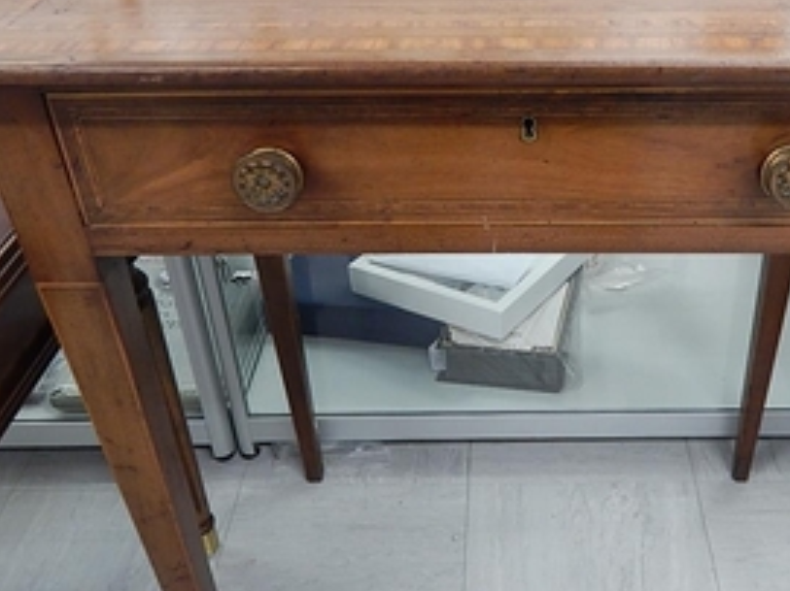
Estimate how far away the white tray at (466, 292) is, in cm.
136.6
